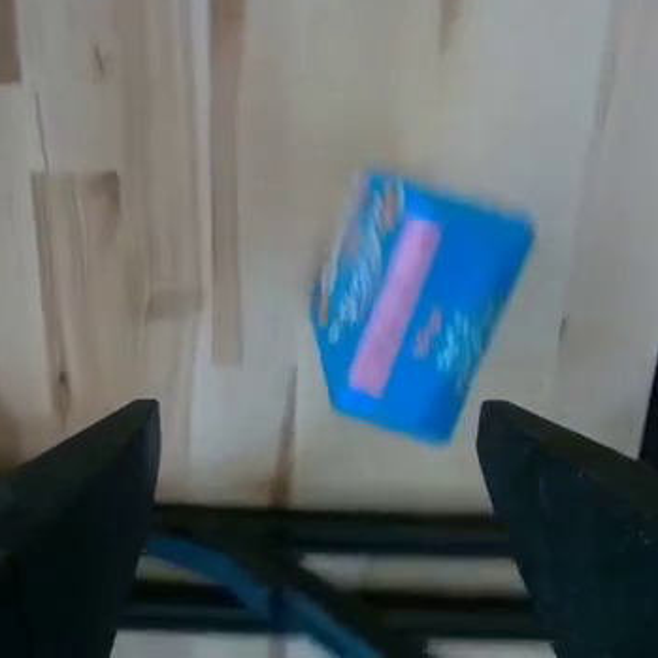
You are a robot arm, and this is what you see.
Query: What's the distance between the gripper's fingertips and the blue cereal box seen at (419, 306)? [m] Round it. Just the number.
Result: 0.08
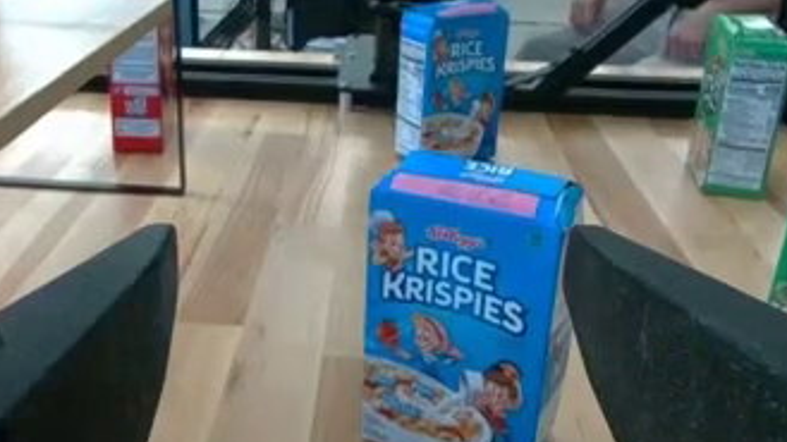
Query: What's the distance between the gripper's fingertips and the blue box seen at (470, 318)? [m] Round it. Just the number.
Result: 0.20
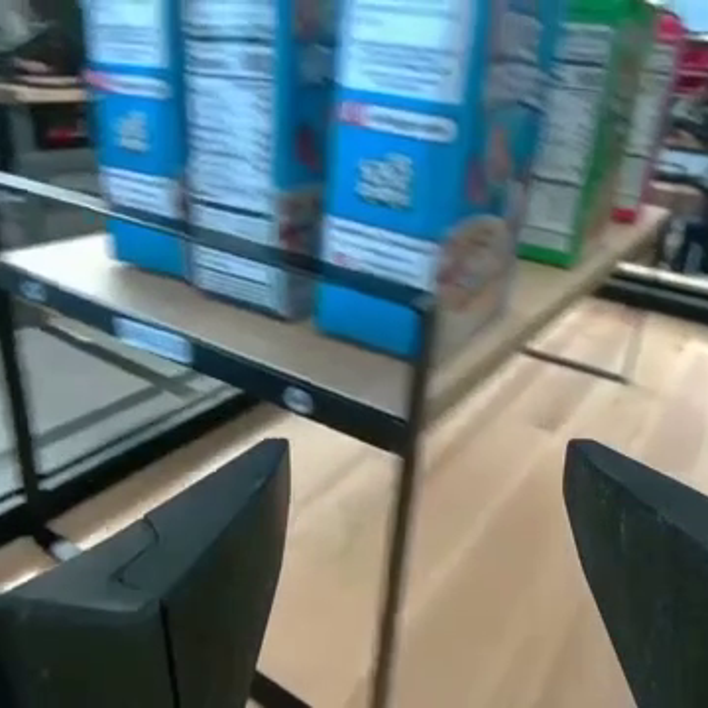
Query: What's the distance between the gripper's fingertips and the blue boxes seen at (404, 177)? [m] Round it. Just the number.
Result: 0.09
